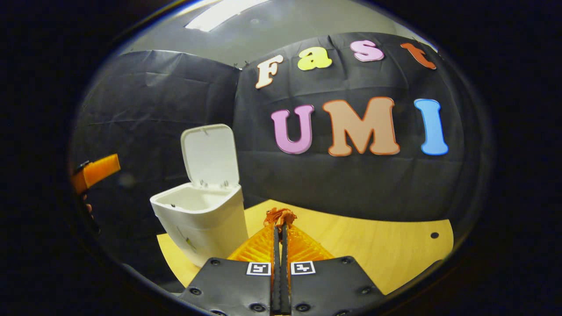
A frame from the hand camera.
The table at pixel (373,254) lies at a distance from the bin at pixel (202,219) of about 49.5 cm.
The nearer to the camera, of the bin at pixel (202,219) and the point at (372,138), is the bin at pixel (202,219).
The camera depth at the point at (312,145) is 74.6 cm.
The camera depth at the table at pixel (373,254) is 30.9 cm.
For the point at (313,114) versus the point at (381,144), the deeper object is the point at (313,114).
The camera depth at the point at (260,251) is 8.7 cm.
The vector from the point at (312,145) to the point at (260,251) has a length of 72.4 cm.
